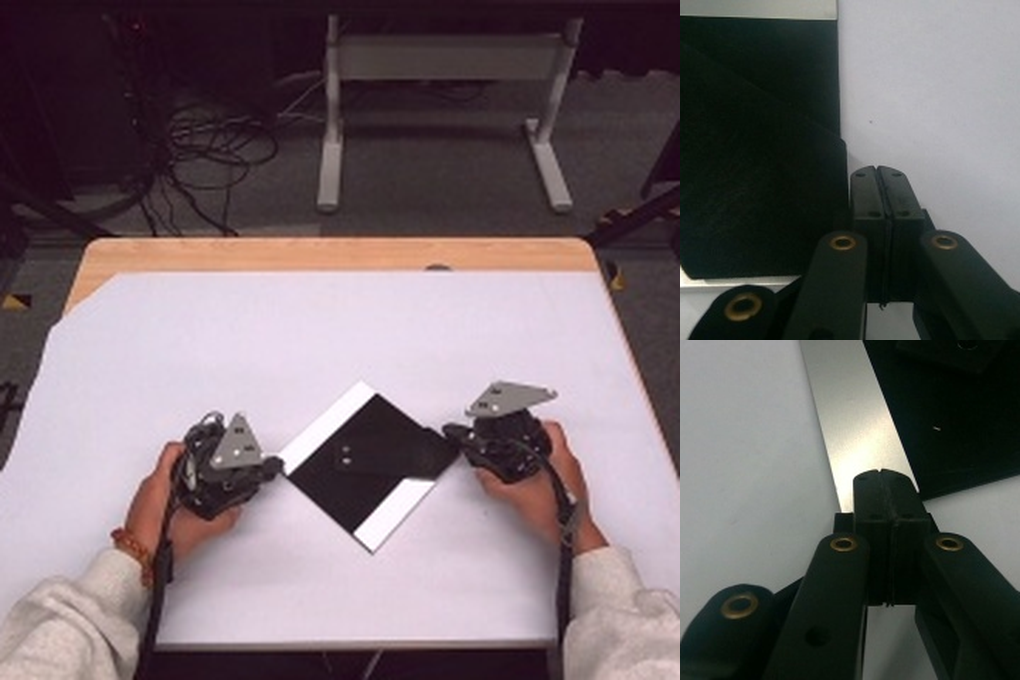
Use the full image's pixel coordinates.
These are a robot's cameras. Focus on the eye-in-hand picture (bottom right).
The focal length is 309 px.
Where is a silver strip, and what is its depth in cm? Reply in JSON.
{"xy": [856, 432], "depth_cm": 11.9}
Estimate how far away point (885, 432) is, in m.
0.117
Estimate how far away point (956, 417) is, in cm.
12.6
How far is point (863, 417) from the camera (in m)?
0.123
